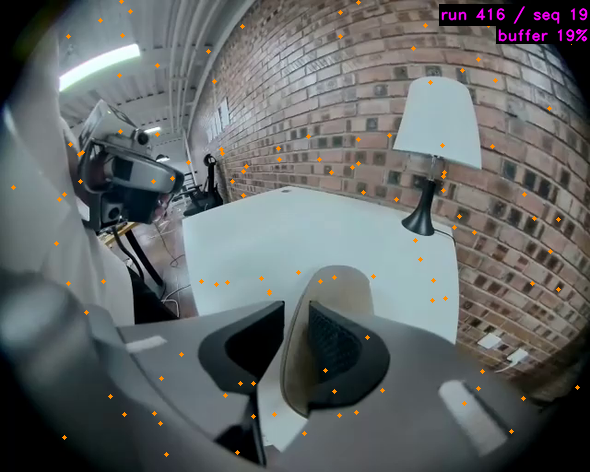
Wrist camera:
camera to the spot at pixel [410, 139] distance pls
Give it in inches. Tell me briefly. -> Roughly 7.9 inches from the viewpoint.
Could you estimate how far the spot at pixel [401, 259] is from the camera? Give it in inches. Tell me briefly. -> Close to 9.1 inches.
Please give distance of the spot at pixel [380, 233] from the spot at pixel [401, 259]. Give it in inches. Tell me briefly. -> Best guess: 3.8 inches.
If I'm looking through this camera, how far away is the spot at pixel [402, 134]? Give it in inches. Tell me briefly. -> That's 8.8 inches.
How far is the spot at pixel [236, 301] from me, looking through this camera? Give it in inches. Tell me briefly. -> It's about 7.3 inches away.
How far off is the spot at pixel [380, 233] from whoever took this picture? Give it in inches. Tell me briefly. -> Around 12.3 inches.
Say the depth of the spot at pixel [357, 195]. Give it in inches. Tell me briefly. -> 20.9 inches, roughly.
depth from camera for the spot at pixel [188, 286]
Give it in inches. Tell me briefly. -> The depth is 45.0 inches.
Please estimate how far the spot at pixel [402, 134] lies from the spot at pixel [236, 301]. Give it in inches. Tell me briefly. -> approx 17.9 inches
